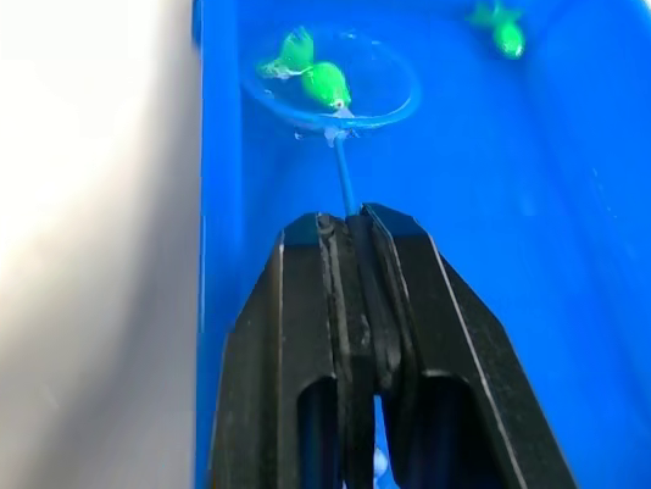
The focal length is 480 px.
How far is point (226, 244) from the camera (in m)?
0.110
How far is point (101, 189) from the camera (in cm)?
17.9
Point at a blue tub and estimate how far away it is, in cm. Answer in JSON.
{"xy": [550, 166], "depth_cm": 22.7}
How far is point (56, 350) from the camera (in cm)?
14.8
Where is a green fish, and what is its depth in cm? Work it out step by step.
Position in the image: (501, 20)
Endpoints: (480, 2), (525, 47)
Apparent size = sqrt((525 - 480)^2 + (47 - 2)^2) = 64 px
Physical size ≈ 3.5 cm
Distance = focal length * physical size / apparent size = 480 * 3.5 / 64 = 26.2 cm
